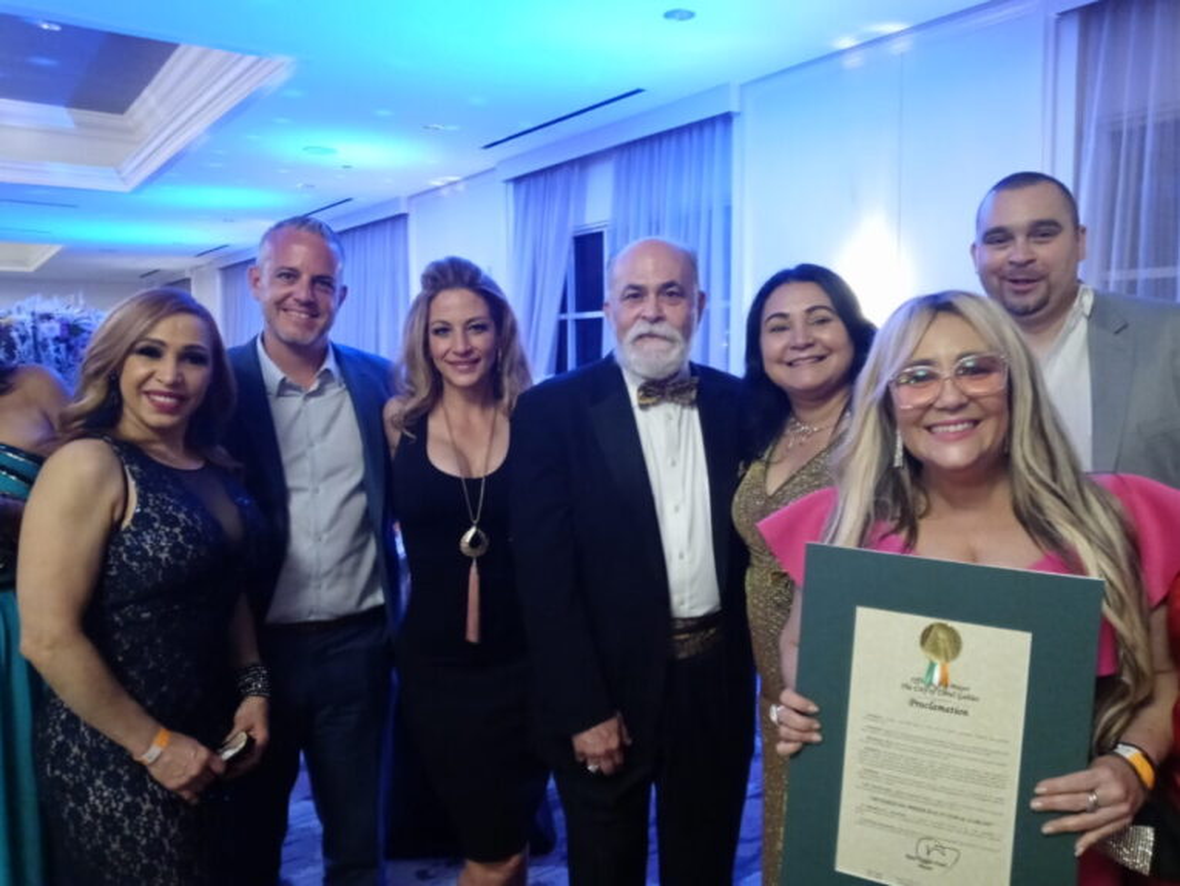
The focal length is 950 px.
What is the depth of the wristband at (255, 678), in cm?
153.0
